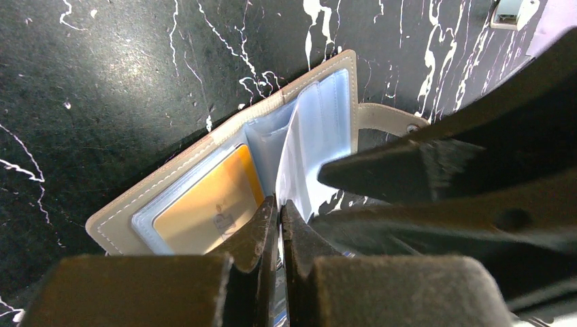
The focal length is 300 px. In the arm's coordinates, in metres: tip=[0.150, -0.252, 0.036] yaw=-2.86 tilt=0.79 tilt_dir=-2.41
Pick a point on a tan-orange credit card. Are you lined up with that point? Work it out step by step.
Tan-orange credit card: pixel (215, 208)
Where the gripper would land, going straight down: (258, 187)
Offset right in the image ≈ -0.027 m
Offset up in the image ≈ 0.001 m
Image right, in the arm's axes = (cos(yaw), sin(yaw)) = (cos(-2.86), sin(-2.86)) = (-0.961, -0.278)
Image up, in the arm's axes = (-sin(yaw), cos(yaw)) = (0.278, -0.961)
Move = offset right · image right + offset up · image up = -0.027 · (-0.961, -0.278) + 0.001 · (0.278, -0.961) = (0.026, 0.007) m
Goal = tip + move = (0.150, -0.252) + (0.026, 0.007) = (0.176, -0.245) m
Distance to move = √(0.026² + 0.007²) = 0.027 m
Lined up (within 0.02 m)? 0.027 ≥ 0.02, so no
